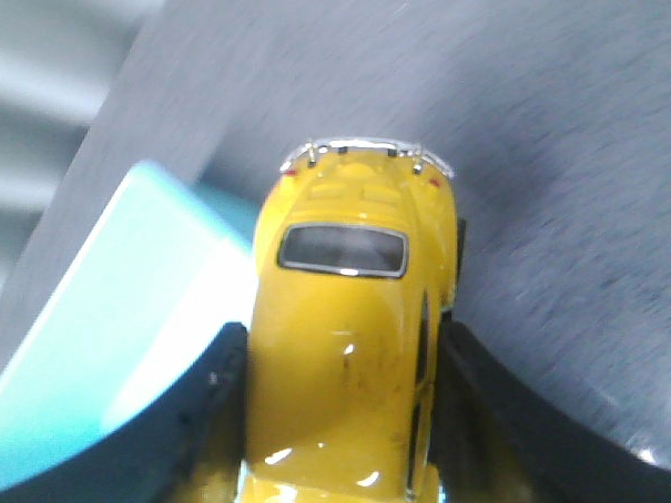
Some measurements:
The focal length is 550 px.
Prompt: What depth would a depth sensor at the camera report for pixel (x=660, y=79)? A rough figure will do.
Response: around 28 cm

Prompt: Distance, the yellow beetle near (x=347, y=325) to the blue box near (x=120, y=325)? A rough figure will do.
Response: around 30 cm

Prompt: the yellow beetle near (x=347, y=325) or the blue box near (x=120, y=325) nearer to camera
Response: the yellow beetle

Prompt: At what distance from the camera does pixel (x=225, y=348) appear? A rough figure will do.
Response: around 10 cm

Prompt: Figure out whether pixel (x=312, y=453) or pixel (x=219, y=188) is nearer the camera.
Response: pixel (x=312, y=453)

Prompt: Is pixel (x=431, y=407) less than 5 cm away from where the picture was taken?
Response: no

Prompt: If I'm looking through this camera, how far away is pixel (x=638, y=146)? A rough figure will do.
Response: around 28 cm

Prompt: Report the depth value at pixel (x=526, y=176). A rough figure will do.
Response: around 30 cm

